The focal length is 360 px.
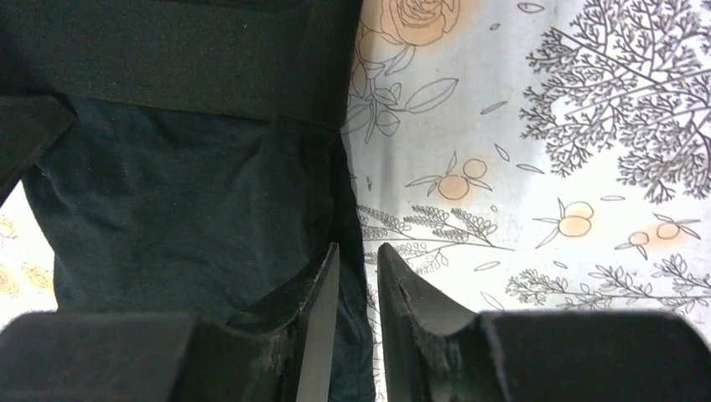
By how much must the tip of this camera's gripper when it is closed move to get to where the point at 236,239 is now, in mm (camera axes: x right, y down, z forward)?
(-54, -3, 14)

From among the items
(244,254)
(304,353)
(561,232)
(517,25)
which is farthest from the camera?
(244,254)

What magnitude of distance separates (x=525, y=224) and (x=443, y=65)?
0.068 meters

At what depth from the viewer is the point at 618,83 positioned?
0.115 metres

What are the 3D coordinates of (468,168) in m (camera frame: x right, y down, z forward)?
(0.042, -0.014, 0.139)

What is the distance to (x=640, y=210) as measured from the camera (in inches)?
5.09

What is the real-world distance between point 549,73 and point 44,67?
18.7 cm

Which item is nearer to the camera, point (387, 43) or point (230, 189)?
point (387, 43)

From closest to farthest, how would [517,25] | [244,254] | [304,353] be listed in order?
[304,353] → [517,25] → [244,254]

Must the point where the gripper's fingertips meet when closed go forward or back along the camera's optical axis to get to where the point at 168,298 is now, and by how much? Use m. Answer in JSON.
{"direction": "forward", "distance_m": 0.041}

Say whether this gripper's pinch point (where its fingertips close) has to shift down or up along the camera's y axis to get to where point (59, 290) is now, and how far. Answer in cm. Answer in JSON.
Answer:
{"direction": "down", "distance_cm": 2.7}

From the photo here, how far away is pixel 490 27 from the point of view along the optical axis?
118 mm

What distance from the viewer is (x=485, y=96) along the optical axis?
0.416 feet

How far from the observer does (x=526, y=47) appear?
117 millimetres

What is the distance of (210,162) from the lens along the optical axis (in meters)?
0.146

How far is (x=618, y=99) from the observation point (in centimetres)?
11.7

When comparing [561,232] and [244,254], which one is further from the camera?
[244,254]

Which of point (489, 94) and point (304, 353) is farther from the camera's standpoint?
point (489, 94)

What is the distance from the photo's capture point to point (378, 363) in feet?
0.633

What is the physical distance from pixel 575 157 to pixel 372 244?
0.087 meters

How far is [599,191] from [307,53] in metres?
0.115

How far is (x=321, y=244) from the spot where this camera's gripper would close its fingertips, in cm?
1.6

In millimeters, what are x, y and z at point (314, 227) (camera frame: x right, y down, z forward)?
(-18, 9, 150)

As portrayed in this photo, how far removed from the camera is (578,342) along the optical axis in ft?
0.106

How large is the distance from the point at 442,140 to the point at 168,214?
121 millimetres

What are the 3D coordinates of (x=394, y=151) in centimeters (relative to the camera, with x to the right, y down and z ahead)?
(1.4, -2.1, 14.4)

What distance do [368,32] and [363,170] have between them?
2.05 inches
